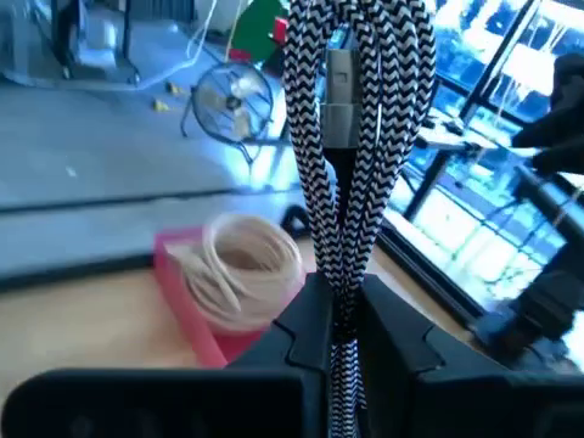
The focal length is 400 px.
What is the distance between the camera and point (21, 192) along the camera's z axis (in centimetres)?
183.0

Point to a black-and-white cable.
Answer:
(351,145)

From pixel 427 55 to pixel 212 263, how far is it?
16.78 inches

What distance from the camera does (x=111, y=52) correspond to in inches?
124.55

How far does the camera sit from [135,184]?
2.185 metres

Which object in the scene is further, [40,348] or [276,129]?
[276,129]

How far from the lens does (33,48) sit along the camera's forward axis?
3.019 m

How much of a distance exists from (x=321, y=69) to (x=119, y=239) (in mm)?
1889

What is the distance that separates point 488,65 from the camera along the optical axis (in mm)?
3273

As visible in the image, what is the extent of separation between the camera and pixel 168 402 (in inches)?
1.41

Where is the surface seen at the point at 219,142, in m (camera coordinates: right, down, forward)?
(-0.534, -0.564, 2.947)

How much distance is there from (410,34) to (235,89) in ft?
9.170

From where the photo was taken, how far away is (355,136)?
0.086 metres

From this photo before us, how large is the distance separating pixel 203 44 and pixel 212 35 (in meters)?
0.330

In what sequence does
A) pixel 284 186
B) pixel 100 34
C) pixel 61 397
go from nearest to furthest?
pixel 61 397 < pixel 284 186 < pixel 100 34

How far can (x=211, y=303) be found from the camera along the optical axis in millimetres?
473

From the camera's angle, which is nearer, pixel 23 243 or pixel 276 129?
pixel 23 243

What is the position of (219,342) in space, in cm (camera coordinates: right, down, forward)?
(-9.4, 16.1, 51.3)
